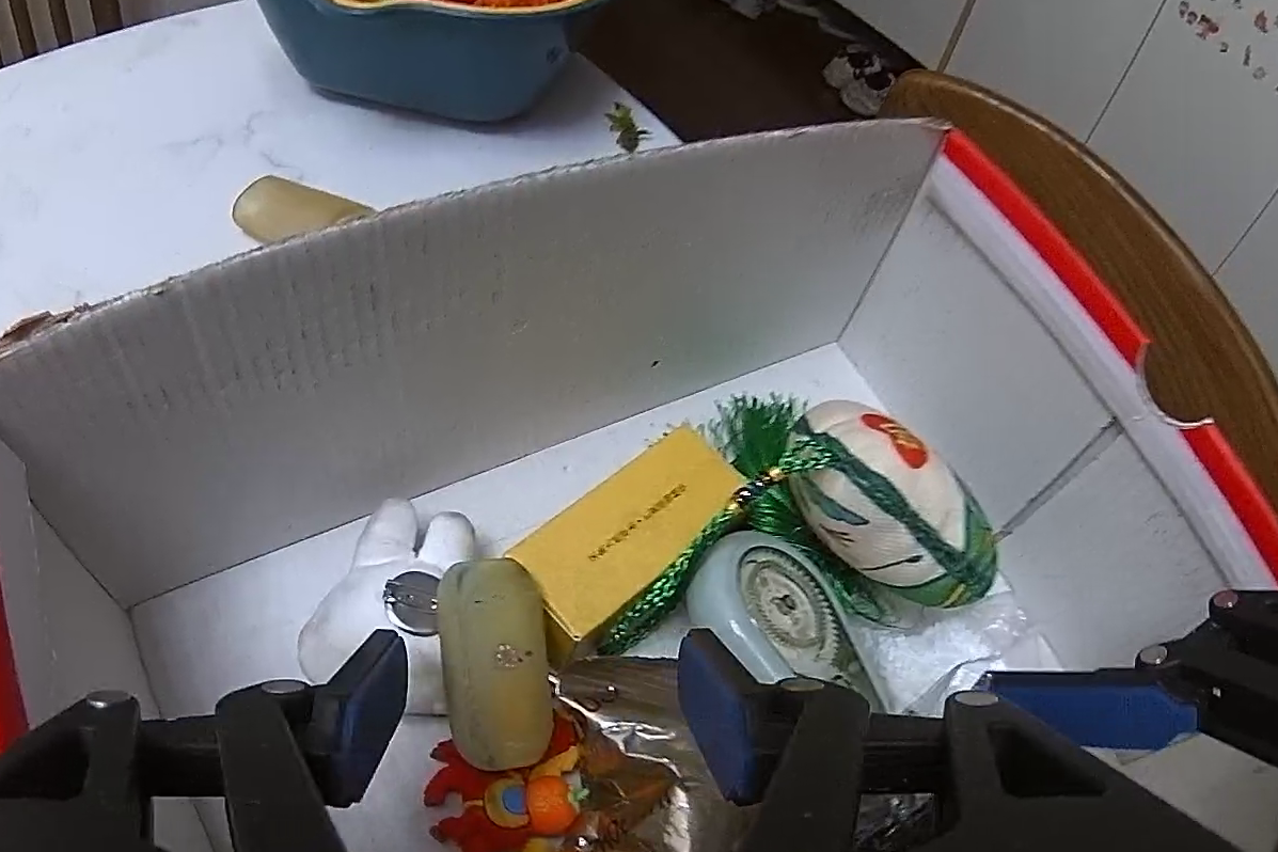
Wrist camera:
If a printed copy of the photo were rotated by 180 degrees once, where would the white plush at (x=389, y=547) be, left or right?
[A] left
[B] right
B
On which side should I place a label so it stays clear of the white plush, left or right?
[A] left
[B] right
B
